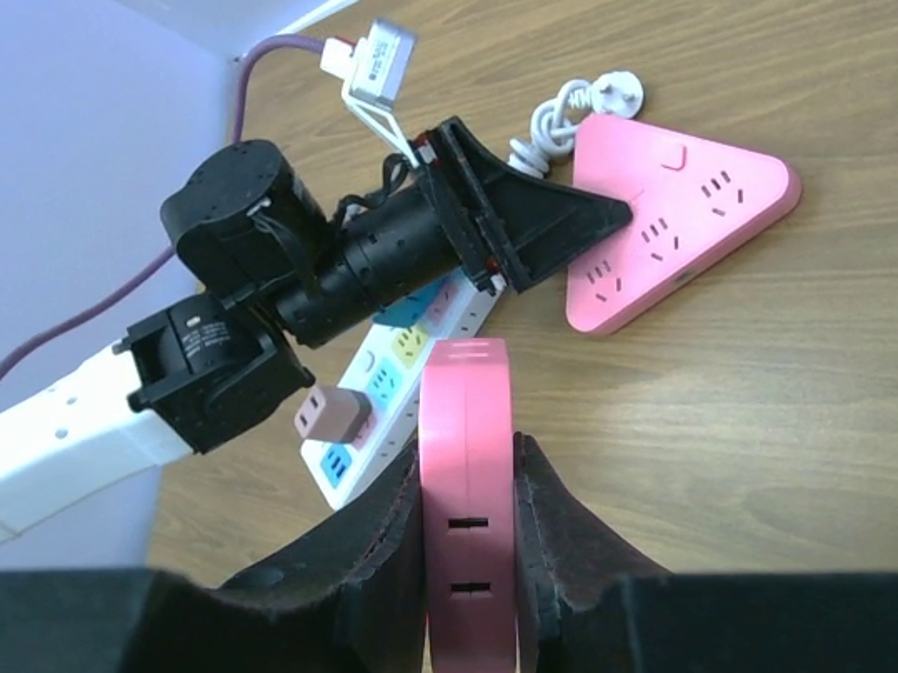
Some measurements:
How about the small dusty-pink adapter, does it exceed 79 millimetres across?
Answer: no
